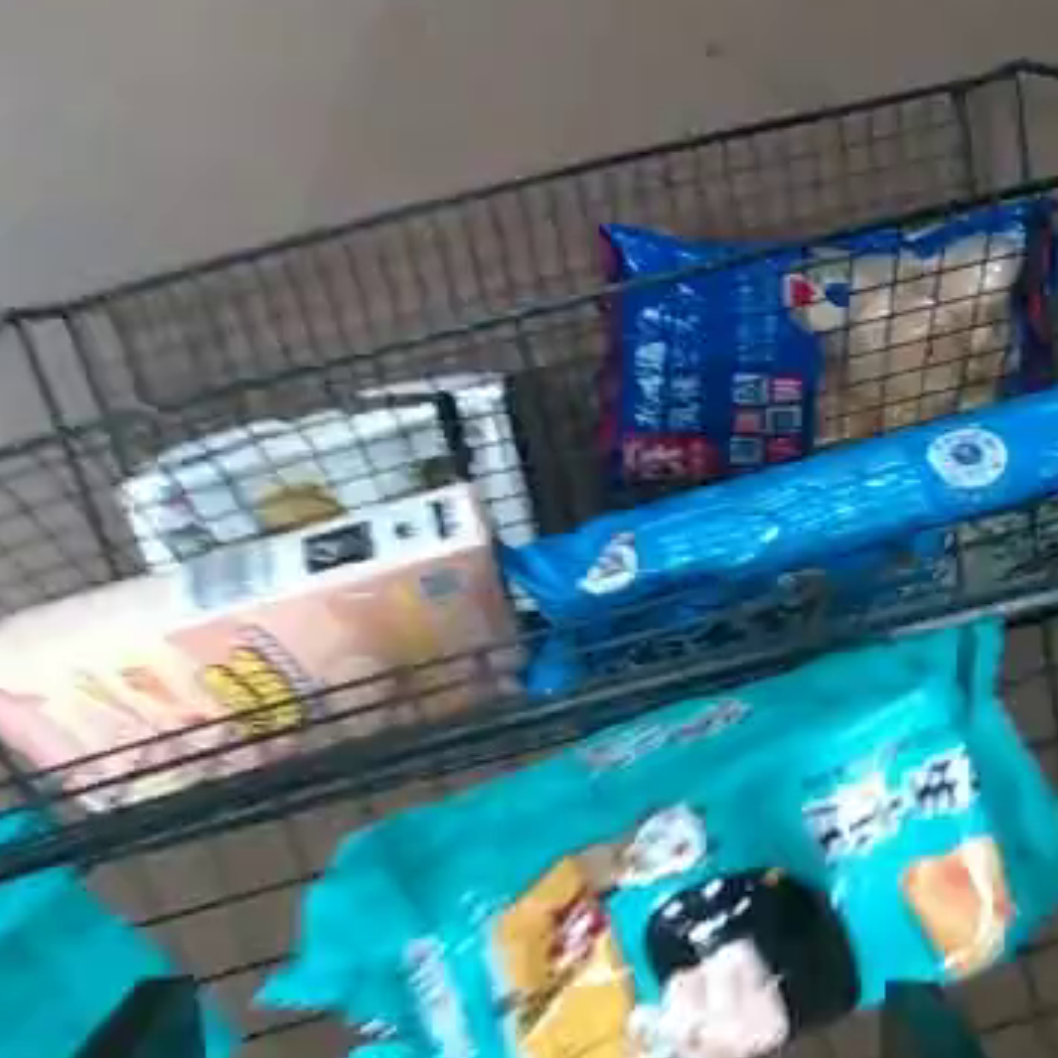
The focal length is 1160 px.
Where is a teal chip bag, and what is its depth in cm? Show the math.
Pixel: (561, 940)
Edges: (357, 1024), (1029, 755)
Span in the image = sqrt((1029 - 357)^2 + (1024 - 755)^2) = 724 px
Actual span ≈ 10.2 cm
Depth = focal length * actual span / span in the image = 1160 * 10.2 / 724 = 16.3 cm
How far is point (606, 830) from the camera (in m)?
0.157
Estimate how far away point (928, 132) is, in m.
0.502
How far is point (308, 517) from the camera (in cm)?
45.5
